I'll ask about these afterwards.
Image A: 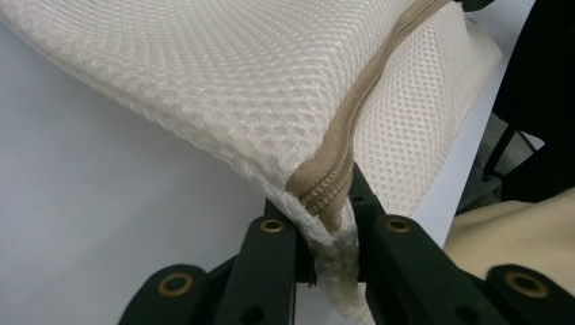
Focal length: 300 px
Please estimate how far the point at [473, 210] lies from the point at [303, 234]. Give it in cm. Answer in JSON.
{"answer_cm": 24.6}
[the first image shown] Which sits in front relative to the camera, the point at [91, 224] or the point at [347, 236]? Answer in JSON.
{"answer": "point at [347, 236]"}
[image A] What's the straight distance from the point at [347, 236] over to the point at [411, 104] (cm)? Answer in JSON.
{"answer_cm": 10.6}
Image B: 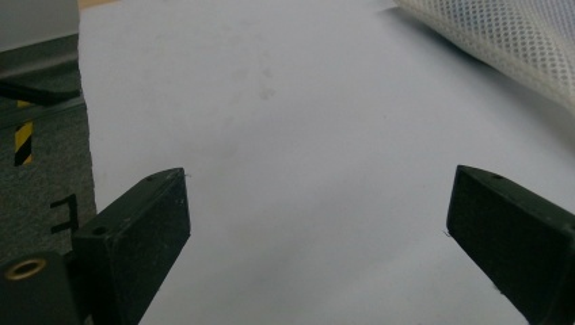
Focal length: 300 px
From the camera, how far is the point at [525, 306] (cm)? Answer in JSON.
{"answer_cm": 6.9}
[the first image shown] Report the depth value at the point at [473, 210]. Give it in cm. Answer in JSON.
{"answer_cm": 26.0}
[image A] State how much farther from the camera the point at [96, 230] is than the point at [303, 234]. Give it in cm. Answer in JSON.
{"answer_cm": 3.5}
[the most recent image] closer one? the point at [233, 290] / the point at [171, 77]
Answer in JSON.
{"answer": "point at [233, 290]"}
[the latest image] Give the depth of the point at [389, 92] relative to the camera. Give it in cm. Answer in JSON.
{"answer_cm": 20.9}
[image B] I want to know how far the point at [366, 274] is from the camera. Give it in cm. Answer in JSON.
{"answer_cm": 14.3}
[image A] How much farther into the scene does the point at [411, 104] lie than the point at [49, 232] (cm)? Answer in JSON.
{"answer_cm": 4.9}
